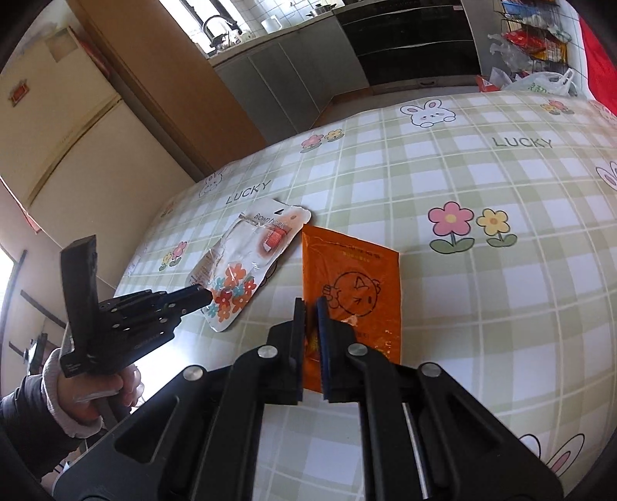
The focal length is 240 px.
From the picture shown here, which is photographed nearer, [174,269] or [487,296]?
[487,296]

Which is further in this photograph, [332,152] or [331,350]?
[332,152]

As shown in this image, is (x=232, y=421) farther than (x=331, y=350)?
No

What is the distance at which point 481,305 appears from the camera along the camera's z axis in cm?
12.4

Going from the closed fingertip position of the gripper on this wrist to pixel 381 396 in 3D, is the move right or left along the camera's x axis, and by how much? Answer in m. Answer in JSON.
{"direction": "right", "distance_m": 0.019}

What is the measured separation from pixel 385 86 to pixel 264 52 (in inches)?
38.48

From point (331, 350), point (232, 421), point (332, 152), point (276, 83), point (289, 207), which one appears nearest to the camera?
point (232, 421)

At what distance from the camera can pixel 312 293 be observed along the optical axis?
0.129 m

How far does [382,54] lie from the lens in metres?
1.236

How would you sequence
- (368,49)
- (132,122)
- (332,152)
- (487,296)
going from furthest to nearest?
1. (368,49)
2. (132,122)
3. (332,152)
4. (487,296)

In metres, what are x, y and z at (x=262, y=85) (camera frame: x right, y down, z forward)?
(-0.248, -0.861, 1.040)

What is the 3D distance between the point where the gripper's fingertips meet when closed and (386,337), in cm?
5.0

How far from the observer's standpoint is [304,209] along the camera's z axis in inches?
10.42

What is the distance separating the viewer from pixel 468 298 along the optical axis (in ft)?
0.434

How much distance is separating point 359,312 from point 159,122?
0.849 m

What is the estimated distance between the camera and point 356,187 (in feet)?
0.825

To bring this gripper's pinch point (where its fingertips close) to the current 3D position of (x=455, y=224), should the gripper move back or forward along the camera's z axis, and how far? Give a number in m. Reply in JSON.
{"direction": "forward", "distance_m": 0.039}

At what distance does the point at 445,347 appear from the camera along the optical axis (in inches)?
4.83

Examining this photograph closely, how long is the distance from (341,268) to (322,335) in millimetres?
60

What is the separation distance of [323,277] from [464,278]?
0.334 feet

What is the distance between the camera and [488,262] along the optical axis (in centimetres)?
13.7

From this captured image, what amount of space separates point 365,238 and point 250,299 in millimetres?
125

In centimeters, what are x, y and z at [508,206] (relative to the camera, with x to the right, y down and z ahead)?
(17.2, -3.5, 14.8)

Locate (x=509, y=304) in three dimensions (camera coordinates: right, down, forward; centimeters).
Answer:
(13.4, 3.9, 11.3)

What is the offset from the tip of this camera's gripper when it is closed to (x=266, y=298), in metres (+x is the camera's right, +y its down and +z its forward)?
(-0.041, 0.012, 0.088)

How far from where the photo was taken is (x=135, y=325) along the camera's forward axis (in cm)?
14.9

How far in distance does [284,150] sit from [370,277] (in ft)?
1.095
